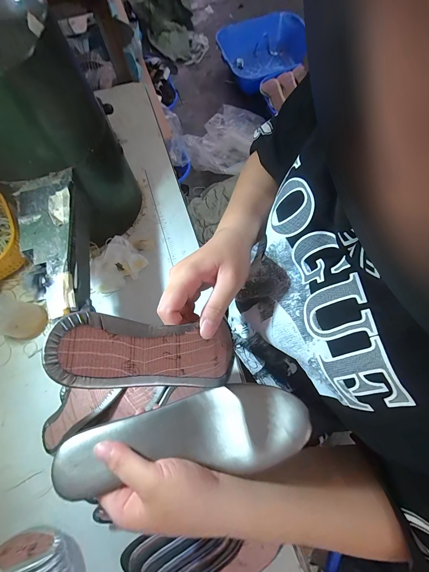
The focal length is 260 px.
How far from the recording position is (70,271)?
33.3cm

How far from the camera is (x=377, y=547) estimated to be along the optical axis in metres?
0.25

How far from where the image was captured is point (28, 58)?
0.28m

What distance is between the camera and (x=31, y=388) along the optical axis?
1.483ft

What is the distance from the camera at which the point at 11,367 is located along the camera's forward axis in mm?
465

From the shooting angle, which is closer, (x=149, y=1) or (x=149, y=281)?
(x=149, y=281)

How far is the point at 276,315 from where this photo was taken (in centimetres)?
27.0

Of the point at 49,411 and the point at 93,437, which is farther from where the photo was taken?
the point at 49,411

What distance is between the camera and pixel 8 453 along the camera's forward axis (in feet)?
1.35

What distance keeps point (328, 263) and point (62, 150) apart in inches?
14.95

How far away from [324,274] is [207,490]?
0.22 meters

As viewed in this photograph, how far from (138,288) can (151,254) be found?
75 mm

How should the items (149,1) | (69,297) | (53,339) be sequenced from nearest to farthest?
1. (53,339)
2. (69,297)
3. (149,1)

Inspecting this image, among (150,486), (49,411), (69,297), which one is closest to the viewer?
(150,486)

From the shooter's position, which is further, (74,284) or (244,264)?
(74,284)

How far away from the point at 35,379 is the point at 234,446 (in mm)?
394

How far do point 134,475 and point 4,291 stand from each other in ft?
1.58

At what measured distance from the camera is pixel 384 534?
0.813 ft

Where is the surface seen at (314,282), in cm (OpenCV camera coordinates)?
(9.5, -0.4, 24.7)

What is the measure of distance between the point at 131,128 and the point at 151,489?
30.10 inches

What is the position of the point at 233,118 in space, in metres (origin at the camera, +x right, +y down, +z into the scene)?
(0.109, -0.977, 1.524)

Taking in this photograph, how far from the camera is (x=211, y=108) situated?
5.244ft

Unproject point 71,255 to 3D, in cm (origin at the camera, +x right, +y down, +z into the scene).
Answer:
(-18.8, -3.9, 34.2)
